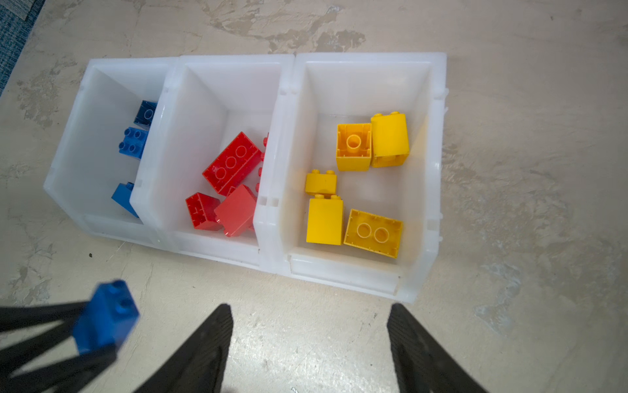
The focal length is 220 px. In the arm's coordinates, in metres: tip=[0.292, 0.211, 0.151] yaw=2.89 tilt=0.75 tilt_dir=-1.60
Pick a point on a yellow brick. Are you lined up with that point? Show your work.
Yellow brick: at (374, 232)
Spot straight below the gripper: (333, 287)
Gap right in the picture ~ 0.038 m
Gap up in the picture ~ 0.044 m
Picture right, in the arm's axes = (cos(yaw), sin(yaw)) = (cos(2.89), sin(2.89)) = (-0.969, 0.249)
Picture up, in the arm's axes = (-sin(yaw), cos(yaw)) = (-0.249, -0.969)
Move = gap right * picture right + gap up * picture up = 0.038 * (-0.969, 0.249) + 0.044 * (-0.249, -0.969) = (-0.048, -0.033) m
New position = tip + move = (0.292, 0.211) + (-0.048, -0.033) = (0.244, 0.178) m
Distance to move = sqrt((-0.048)**2 + (-0.033)**2) = 0.058 m
Lined up (within 0.02 m)? 0.058 >= 0.02, so no
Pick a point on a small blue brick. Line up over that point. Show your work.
Small blue brick: at (110, 315)
Spot straight below the gripper: (333, 287)
Gap right in the picture ~ -0.136 m
Gap up in the picture ~ -0.009 m
Picture right, in the arm's axes = (cos(yaw), sin(yaw)) = (cos(2.89), sin(2.89)) = (-0.969, 0.249)
Picture up, in the arm's axes = (-sin(yaw), cos(yaw)) = (-0.249, -0.969)
Move = gap right * picture right + gap up * picture up = -0.136 * (-0.969, 0.249) + (-0.009) * (-0.249, -0.969) = (0.134, -0.025) m
New position = tip + move = (0.292, 0.211) + (0.134, -0.025) = (0.426, 0.186) m
Distance to move = sqrt(0.134**2 + (-0.025)**2) = 0.136 m
Lined up before moving (within 0.02 m)? 0.136 >= 0.02, so no
